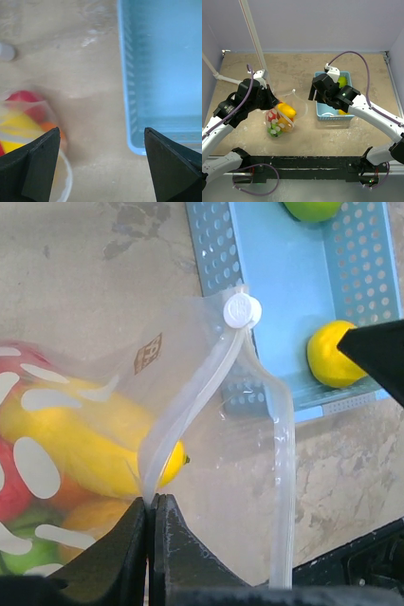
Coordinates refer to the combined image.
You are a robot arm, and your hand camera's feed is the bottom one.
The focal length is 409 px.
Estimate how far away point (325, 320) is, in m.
0.51
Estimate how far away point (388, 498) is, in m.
0.57
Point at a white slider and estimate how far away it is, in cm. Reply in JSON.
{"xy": [241, 308], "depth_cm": 18.0}
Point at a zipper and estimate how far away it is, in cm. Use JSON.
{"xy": [196, 396], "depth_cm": 15.9}
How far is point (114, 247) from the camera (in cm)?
38.6
